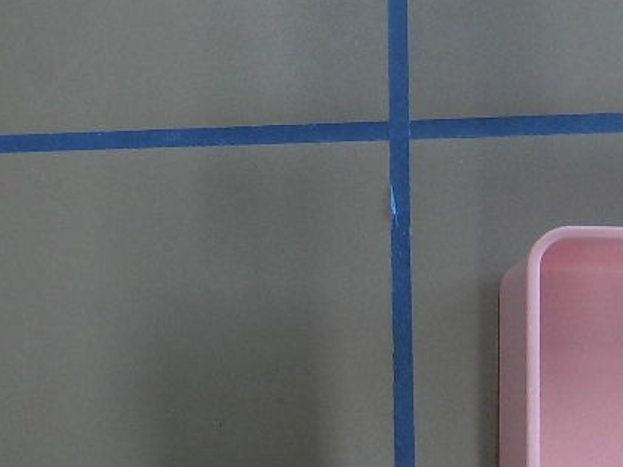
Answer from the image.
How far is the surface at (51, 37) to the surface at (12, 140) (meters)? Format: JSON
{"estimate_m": 0.062}
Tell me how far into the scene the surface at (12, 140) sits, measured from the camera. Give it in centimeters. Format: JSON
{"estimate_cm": 37.9}
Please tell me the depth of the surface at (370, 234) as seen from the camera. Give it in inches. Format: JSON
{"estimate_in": 14.1}
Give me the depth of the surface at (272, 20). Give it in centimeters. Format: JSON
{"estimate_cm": 37.2}
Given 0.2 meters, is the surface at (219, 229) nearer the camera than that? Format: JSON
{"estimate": false}
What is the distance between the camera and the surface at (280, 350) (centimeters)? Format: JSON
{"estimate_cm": 35.8}
